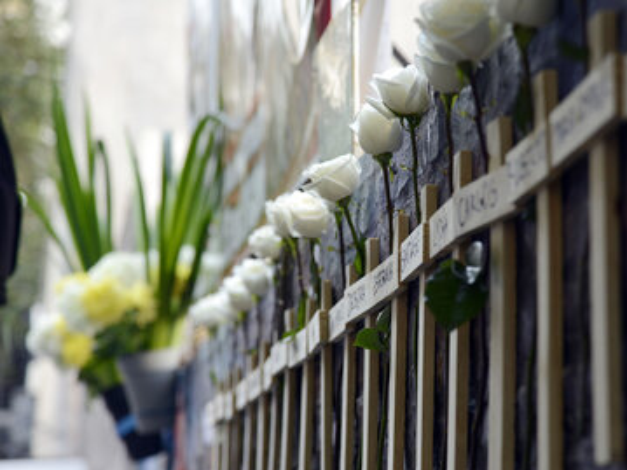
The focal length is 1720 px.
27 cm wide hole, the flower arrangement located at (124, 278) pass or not nope
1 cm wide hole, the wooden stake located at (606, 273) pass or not nope
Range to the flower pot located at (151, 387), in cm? 367.0
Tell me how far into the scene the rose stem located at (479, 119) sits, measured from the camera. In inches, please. 67.4
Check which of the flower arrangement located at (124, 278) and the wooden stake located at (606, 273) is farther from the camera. flower arrangement
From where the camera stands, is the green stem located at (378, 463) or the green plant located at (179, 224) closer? green stem
